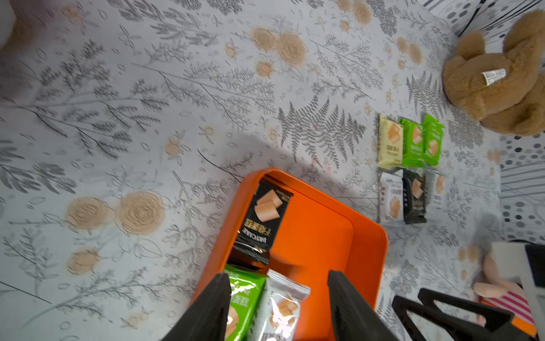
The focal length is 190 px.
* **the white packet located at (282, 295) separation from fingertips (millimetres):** 132
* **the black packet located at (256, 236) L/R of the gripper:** left
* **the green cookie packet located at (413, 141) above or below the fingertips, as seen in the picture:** above
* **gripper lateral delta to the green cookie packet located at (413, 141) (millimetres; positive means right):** 250
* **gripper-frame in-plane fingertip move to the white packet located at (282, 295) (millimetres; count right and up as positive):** 9, -115
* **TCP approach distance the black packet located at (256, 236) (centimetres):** 8.5
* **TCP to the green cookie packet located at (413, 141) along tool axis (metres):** 0.266
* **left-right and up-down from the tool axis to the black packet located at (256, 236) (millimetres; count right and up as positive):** -19, -57
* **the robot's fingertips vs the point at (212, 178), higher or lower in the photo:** lower
